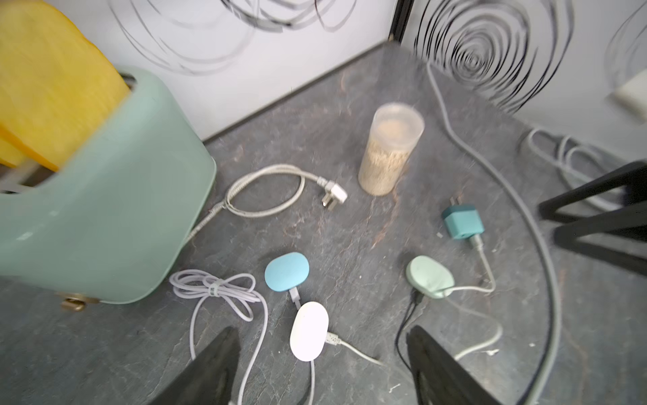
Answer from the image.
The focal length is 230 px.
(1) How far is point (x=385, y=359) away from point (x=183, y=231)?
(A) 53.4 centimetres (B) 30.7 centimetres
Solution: B
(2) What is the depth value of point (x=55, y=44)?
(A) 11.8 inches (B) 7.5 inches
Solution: B
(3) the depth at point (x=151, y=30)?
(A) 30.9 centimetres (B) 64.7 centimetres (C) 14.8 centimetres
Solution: A
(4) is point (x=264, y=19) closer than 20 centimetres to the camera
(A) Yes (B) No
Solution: B
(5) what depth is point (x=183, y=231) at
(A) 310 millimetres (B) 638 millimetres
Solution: A
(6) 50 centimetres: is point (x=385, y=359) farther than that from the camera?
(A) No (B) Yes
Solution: A
